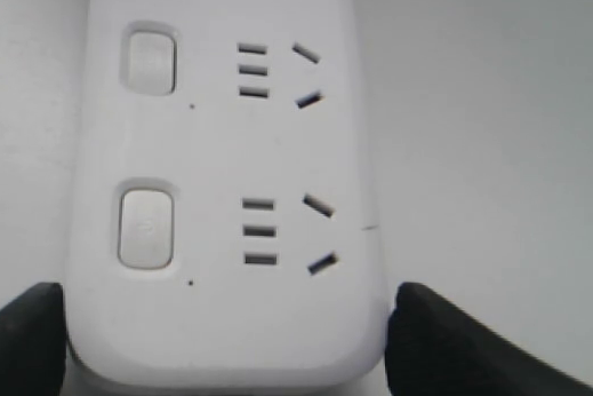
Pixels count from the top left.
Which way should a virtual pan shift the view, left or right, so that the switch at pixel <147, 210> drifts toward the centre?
left

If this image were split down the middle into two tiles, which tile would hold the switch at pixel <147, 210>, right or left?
left

